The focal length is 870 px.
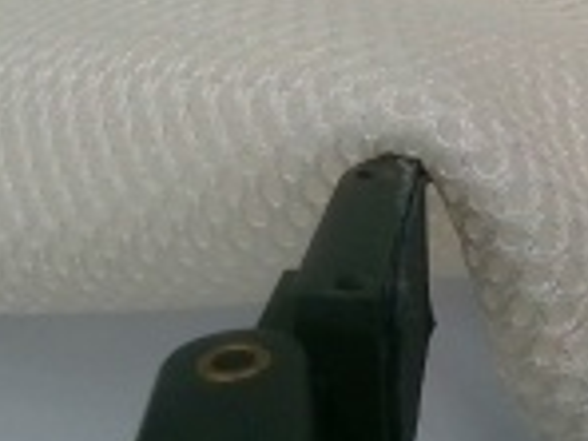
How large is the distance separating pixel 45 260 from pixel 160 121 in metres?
0.029

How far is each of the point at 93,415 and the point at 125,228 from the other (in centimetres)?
6.4

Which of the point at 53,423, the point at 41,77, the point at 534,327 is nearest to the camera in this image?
the point at 534,327

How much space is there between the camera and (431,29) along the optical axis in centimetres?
12.9

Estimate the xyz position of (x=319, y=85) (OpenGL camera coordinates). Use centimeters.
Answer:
(0.3, 1.6, -10.6)

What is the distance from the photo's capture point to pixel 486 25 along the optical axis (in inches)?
5.47

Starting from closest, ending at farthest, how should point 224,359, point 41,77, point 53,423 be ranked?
point 224,359, point 41,77, point 53,423

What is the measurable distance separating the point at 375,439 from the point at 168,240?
54 mm

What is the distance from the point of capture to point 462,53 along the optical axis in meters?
0.123

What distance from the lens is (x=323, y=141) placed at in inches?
4.11

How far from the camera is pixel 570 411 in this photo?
0.317ft

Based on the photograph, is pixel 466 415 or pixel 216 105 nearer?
pixel 216 105

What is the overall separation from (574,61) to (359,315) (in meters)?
0.081

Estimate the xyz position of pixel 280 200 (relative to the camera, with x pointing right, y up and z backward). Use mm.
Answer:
(-1, 3, -112)

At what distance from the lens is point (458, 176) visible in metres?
0.098

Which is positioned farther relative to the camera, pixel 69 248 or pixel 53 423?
pixel 53 423

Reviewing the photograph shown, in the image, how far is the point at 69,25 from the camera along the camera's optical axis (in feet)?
0.471

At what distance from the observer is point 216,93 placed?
109mm

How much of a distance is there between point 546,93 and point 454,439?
2.33 inches

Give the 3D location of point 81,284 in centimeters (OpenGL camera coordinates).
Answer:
(-2.9, -0.9, -13.3)

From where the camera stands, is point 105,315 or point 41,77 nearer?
point 41,77

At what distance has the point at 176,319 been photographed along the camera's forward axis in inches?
6.91
